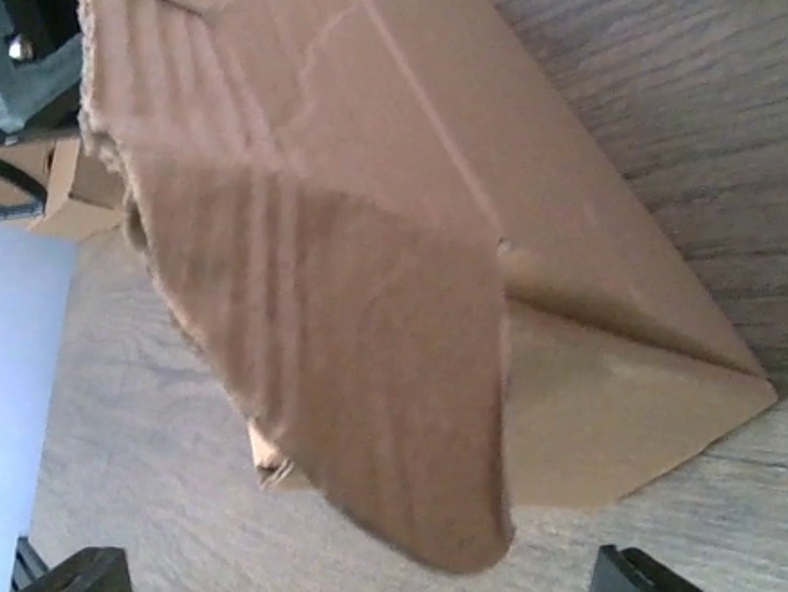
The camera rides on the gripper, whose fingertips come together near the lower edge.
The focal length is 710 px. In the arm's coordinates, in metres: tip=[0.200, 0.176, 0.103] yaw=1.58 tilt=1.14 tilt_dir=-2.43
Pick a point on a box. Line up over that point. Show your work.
Box: at (415, 271)
Spot straight below the gripper: (731, 585)
Gap right in the picture ≈ 0.027 m (measured in the arm's xy plane; from this camera angle, the point appears left of the landing spot)
Gap up in the picture ≈ 0.034 m
Picture right, in the arm's axes = (cos(yaw), sin(yaw)) = (cos(1.58), sin(1.58)) = (-0.009, 1.000)
Picture up, in the arm's axes = (-sin(yaw), cos(yaw)) = (-1.000, -0.009)
Move = gap right · picture right + gap up · picture up = 0.027 · (-0.009, 1.000) + 0.034 · (-1.000, -0.009) = (-0.034, 0.027) m
Target = tip + move = (0.200, 0.176) + (-0.034, 0.027) = (0.166, 0.203) m
Distance to move = √((-0.034)² + 0.027²) = 0.043 m
Lined up before moving (within 0.02 m)? 0.043 ≥ 0.02, so no
